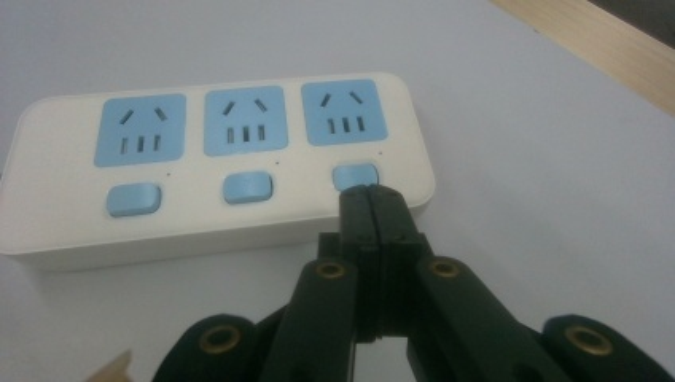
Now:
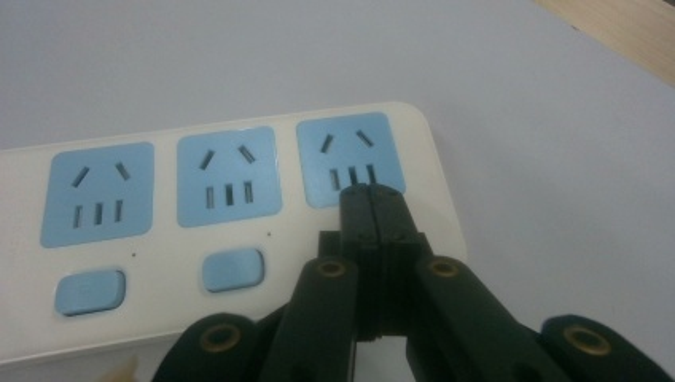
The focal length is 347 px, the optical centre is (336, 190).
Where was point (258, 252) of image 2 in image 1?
[268, 175]
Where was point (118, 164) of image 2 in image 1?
[157, 109]
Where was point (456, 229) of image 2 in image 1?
[427, 166]
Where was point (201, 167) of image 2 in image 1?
[224, 114]
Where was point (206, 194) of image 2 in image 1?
[227, 133]
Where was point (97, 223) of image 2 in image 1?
[140, 151]
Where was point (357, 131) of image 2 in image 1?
[350, 92]
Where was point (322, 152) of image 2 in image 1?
[322, 106]
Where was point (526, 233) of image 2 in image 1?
[490, 186]
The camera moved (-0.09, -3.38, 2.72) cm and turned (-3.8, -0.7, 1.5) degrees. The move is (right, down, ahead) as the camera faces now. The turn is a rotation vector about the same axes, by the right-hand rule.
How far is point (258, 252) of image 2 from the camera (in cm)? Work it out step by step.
In image 1: (268, 175)
Lens distortion: small
Corrected for the turn = (268, 175) rotated by (3.8, 0.7, -1.5) degrees = (271, 154)
Shift in y = 154 - 252 = -98 px
Pixels from centre = 154 - 190 = -36 px
Depth = (focal length · move down - pixels from centre · move ahead) / shift = (347 · (-3.38) - (-36) · 2.72) / (-98) = (-1172.86 - (-97.92)) / (-98) = -1074.94 / (-98) = 11.0 cm
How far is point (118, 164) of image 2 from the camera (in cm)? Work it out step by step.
In image 1: (157, 109)
Lens distortion: small
Corrected for the turn = (157, 109) rotated by (3.8, 0.7, -1.5) degrees = (157, 90)
Shift in y = 90 - 164 = -74 px
Pixels from centre = 90 - 190 = -100 px
Depth = (focal length · move down - pixels from centre · move ahead) / shift = (347 · (-3.38) - (-100) · 2.72) / (-74) = (-1172.86 - (-272)) / (-74) = -900.86 / (-74) = 12.2 cm
